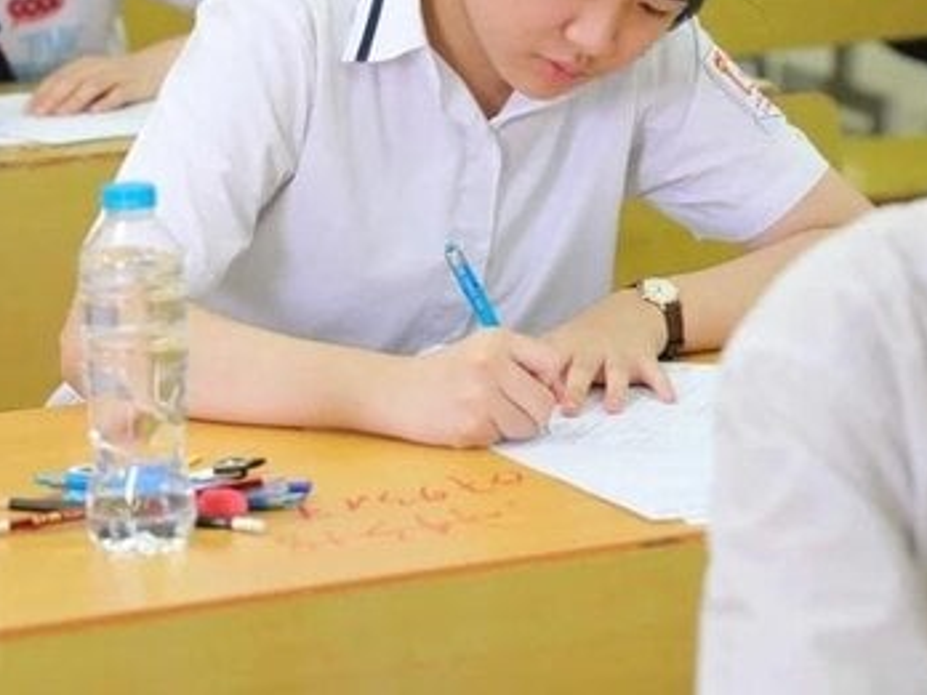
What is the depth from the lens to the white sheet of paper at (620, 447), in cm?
207.6
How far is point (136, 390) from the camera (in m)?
2.041
